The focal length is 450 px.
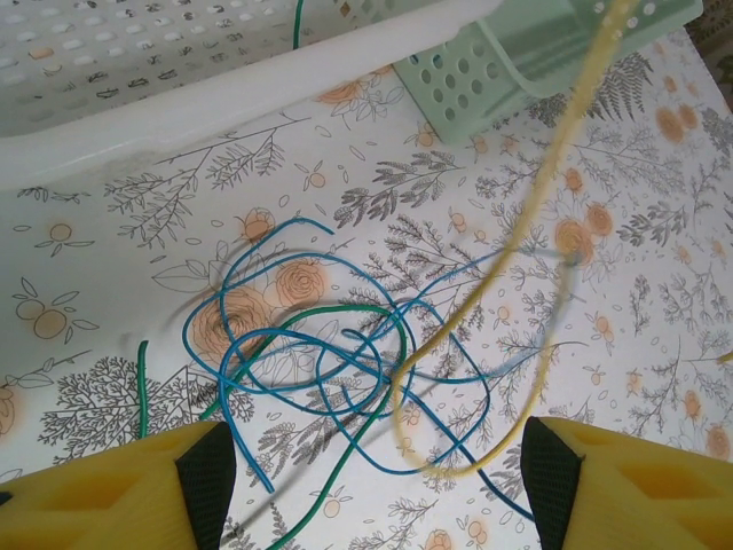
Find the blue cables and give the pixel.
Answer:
(288, 345)

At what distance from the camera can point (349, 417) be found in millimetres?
237

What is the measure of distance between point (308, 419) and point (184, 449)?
157 millimetres

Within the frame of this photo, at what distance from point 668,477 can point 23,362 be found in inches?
8.86

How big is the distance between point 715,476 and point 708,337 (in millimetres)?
400

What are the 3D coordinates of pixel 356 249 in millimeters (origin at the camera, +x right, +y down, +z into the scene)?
(-8, -16, 264)

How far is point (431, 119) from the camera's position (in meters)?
0.306

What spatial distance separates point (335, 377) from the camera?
0.784 feet

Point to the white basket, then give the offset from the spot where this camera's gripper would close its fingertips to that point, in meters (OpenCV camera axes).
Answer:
(230, 103), offset (-0.045, -0.088, 0.045)

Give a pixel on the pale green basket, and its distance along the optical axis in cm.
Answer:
(538, 59), 38.0 cm

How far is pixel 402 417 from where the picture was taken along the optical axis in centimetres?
24.9

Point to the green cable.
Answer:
(143, 391)

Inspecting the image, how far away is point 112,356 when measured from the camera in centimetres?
19.9

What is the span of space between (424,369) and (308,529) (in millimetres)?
103

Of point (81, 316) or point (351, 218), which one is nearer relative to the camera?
point (81, 316)

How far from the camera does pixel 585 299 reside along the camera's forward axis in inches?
13.11

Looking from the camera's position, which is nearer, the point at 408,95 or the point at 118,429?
the point at 118,429

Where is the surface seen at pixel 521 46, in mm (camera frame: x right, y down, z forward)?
(128, -194, 375)

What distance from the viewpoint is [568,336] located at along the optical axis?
12.45 inches

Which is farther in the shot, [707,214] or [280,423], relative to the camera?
[707,214]

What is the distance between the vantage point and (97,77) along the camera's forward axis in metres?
0.223
